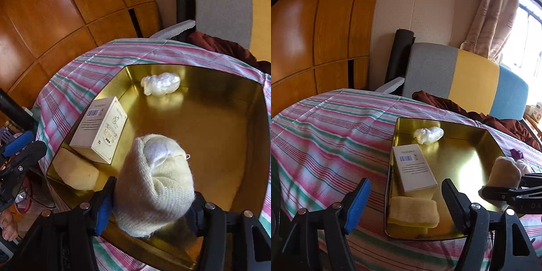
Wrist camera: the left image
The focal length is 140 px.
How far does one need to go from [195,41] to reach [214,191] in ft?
1.534

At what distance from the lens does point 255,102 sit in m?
0.158

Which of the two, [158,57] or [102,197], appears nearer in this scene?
[102,197]

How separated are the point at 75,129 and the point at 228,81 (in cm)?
27.2

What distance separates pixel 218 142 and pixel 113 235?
0.186m

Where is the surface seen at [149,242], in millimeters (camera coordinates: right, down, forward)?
(15, 133, 133)

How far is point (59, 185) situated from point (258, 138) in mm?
300

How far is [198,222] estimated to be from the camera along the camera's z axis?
0.059 metres

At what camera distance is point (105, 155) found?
0.632 feet

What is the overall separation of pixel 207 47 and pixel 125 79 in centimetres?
30.6

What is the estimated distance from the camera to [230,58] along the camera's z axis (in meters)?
0.266

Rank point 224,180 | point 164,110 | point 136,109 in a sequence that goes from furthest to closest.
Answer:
point 136,109
point 164,110
point 224,180

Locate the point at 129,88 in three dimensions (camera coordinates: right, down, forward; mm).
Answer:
(-14, -109, 306)

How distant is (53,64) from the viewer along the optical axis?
0.652 meters

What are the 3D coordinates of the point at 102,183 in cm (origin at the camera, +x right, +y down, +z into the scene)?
(-5.2, 7.3, 20.0)

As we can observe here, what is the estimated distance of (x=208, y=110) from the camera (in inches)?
8.10

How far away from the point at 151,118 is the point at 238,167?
6.37 inches

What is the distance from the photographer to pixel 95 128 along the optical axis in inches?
7.41

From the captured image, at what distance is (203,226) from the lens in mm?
55

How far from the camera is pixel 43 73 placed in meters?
0.629

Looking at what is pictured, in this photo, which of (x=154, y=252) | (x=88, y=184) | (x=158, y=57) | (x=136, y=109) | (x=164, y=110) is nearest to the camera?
(x=154, y=252)

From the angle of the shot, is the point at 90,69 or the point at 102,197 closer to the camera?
the point at 102,197
